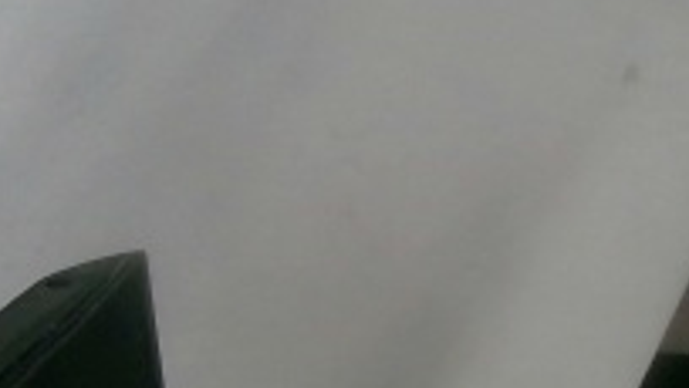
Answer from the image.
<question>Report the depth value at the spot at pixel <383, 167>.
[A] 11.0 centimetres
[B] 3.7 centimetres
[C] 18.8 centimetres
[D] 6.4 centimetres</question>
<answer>C</answer>
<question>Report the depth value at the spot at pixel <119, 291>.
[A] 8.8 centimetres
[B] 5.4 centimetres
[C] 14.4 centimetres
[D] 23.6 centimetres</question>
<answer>A</answer>
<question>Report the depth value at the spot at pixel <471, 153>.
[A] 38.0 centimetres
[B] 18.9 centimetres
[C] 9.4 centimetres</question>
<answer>B</answer>
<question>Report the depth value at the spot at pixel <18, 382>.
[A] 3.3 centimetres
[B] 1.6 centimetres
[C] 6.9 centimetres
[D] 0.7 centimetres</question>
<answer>C</answer>
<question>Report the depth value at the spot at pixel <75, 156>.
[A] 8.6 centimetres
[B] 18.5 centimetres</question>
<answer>B</answer>
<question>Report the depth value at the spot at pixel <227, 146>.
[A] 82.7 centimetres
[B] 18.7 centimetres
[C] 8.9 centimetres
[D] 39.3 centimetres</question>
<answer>B</answer>
